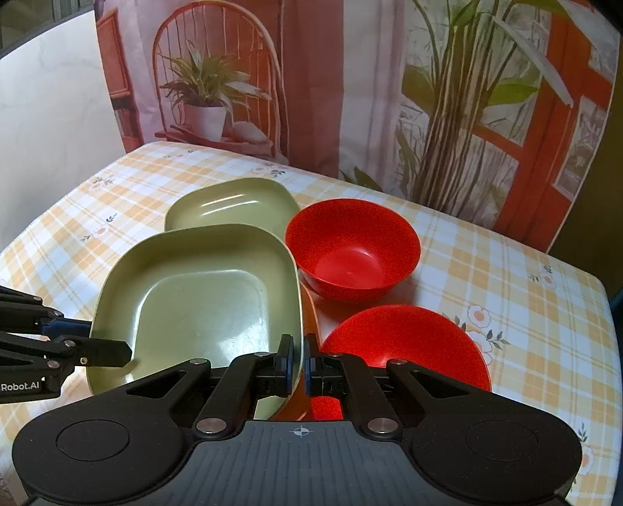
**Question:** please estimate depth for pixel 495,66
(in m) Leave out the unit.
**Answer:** 0.226

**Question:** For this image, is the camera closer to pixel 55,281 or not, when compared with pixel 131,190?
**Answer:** Yes.

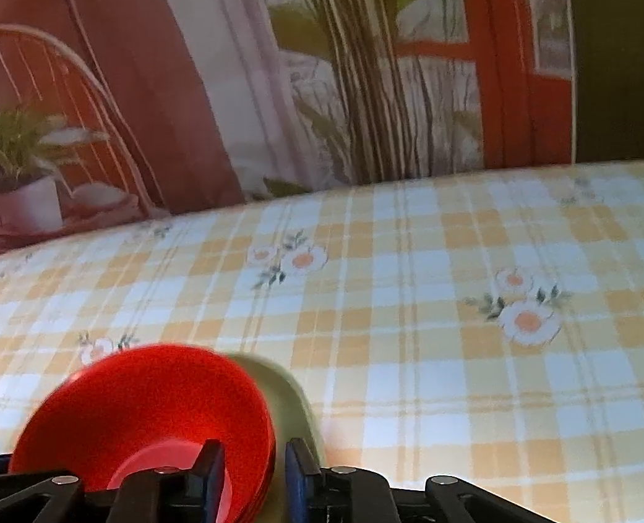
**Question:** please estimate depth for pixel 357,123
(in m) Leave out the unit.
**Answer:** 0.472

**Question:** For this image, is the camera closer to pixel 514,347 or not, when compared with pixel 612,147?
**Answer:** Yes.

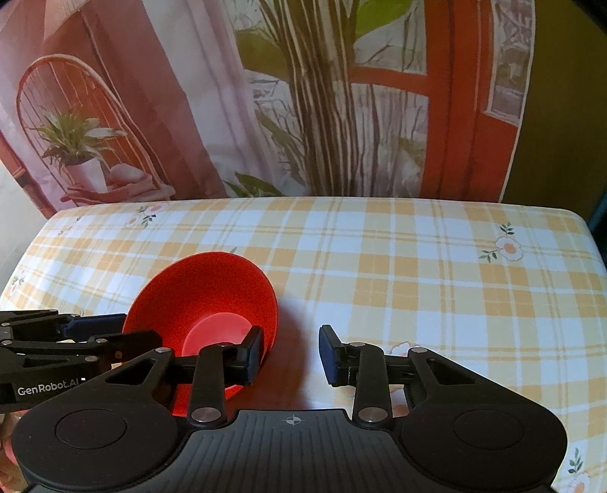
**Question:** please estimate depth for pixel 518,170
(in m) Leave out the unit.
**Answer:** 0.223

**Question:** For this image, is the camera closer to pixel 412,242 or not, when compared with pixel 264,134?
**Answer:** Yes.

